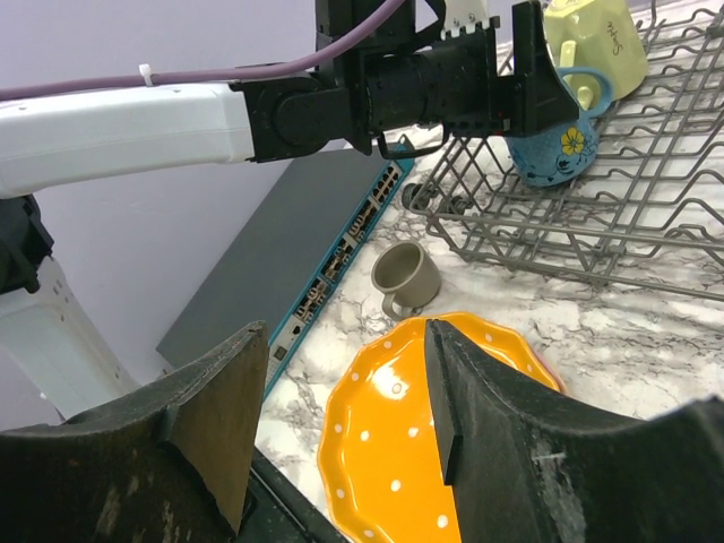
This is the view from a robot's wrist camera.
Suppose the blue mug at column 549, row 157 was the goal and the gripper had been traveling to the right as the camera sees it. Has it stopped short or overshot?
Stopped short.

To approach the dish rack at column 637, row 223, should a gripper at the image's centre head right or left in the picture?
Right.

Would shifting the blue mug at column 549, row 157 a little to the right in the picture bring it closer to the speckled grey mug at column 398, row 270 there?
No.

